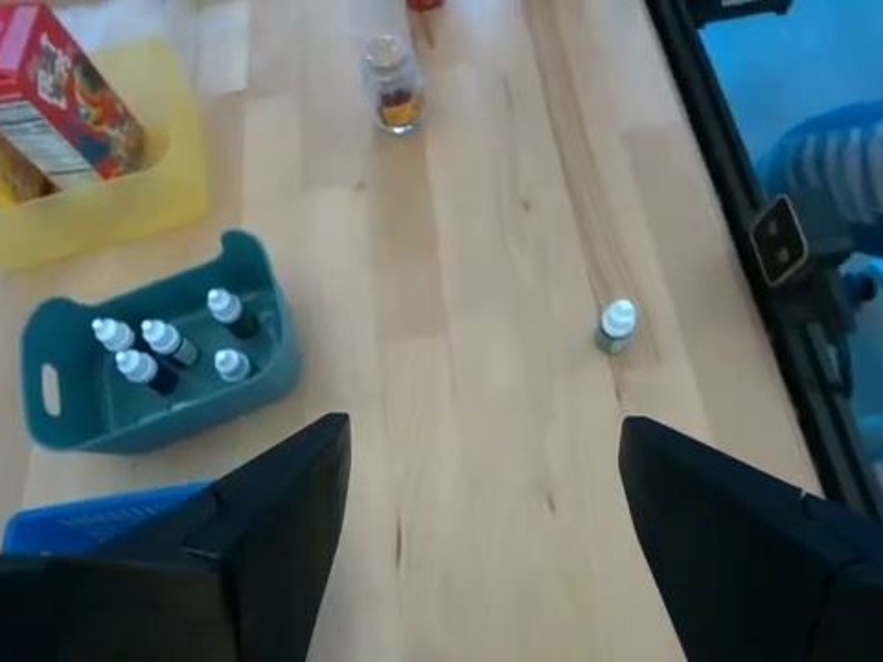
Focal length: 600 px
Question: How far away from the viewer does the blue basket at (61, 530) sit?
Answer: I'd estimate 32.1 cm.

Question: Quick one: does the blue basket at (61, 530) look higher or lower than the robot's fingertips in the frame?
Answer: The blue basket at (61, 530) is lower in the frame.

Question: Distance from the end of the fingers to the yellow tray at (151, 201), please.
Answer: roughly 37.6 cm

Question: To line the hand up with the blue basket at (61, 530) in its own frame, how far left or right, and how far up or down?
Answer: Move 21.0 cm left and 15.3 cm down.

